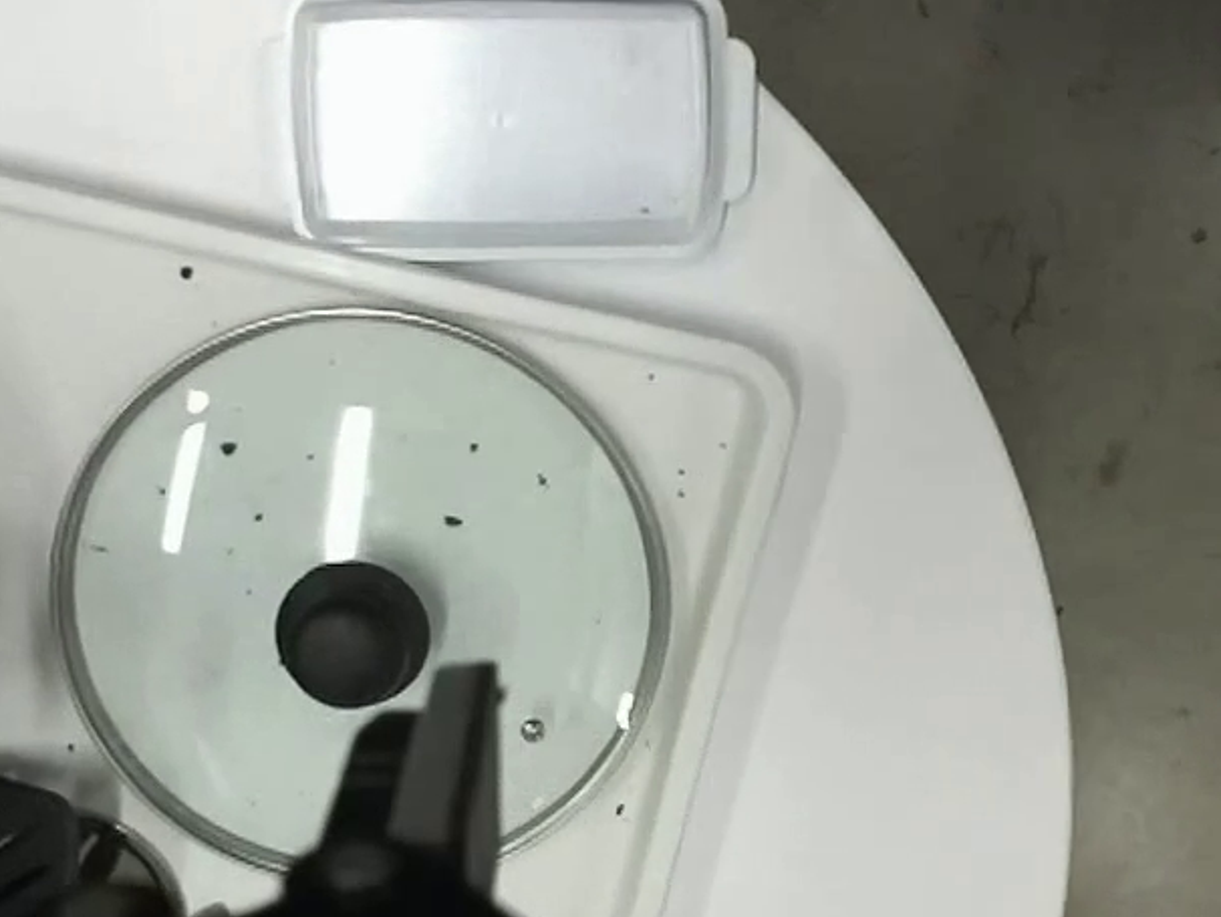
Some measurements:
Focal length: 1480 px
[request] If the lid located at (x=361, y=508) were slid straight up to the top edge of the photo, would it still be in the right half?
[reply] no
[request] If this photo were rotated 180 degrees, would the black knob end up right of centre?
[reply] yes
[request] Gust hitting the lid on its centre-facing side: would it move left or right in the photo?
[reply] left
